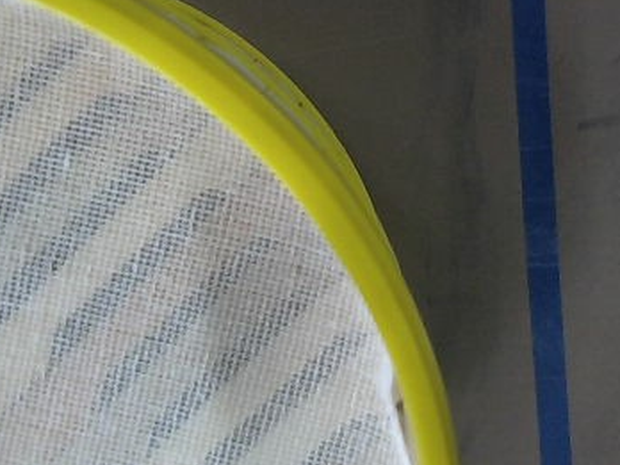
[request] What is the depth value of pixel (234, 318)? (Unit: m)
[reply] 0.171
[request] What distance separates pixel (72, 275) from the camera? (Unit: m)
[reply] 0.171
[request] I'd like to know which is nearer the camera: pixel (608, 426) or pixel (211, 394).
[reply] pixel (211, 394)
[request] What distance separates pixel (261, 305) from the camera? (Unit: m)
[reply] 0.170
[request] Depth order question: does pixel (551, 435) come after pixel (285, 282) going away from the camera? Return a boolean.
[reply] true
[request] how far is it pixel (211, 394) to pixel (608, 426)
(Unit: m)
[reply] 0.150
